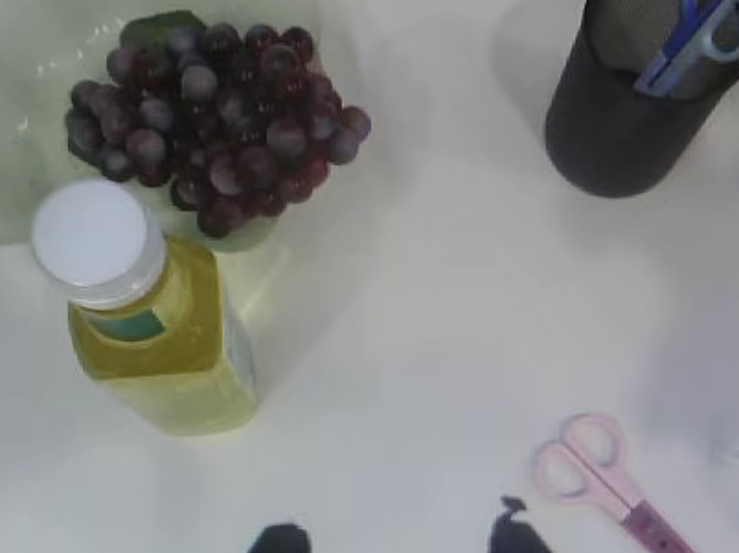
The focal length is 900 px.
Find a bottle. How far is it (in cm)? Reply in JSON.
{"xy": [153, 313], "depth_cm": 33.0}
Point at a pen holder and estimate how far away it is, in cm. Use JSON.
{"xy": [629, 92], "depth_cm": 42.5}
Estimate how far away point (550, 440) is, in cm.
48.5
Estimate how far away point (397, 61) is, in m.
0.545
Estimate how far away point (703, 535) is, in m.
0.472
